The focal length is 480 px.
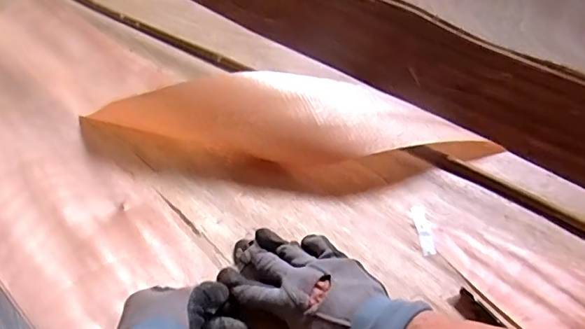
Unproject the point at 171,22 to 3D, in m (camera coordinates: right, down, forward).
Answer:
(-0.193, -0.227, 0.774)

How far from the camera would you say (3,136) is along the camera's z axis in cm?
58.2

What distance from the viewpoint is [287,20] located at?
157.4 cm

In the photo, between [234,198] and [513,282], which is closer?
[513,282]

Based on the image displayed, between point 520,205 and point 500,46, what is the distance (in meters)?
0.747

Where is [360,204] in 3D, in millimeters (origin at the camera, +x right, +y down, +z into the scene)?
(76, 45, 543)

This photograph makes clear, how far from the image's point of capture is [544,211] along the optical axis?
0.547 meters

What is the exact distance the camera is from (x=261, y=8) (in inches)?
62.72

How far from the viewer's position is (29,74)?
0.654 metres

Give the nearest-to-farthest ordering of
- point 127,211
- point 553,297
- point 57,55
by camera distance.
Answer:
point 553,297 → point 127,211 → point 57,55

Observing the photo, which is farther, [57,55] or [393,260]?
[57,55]

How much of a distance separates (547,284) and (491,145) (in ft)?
0.674

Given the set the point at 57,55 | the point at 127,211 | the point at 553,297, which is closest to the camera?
the point at 553,297

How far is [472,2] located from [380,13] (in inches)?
9.39

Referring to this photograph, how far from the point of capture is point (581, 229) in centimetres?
53.3

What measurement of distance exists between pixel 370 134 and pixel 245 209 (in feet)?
0.546

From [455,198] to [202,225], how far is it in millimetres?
289

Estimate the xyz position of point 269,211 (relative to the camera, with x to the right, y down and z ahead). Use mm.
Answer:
(-25, 51, 530)

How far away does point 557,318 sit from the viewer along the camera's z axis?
0.458 m

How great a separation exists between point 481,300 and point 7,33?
2.392ft

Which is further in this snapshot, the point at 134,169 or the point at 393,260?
the point at 134,169

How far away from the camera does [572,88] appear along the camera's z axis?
1122 millimetres

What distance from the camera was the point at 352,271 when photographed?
0.419 m
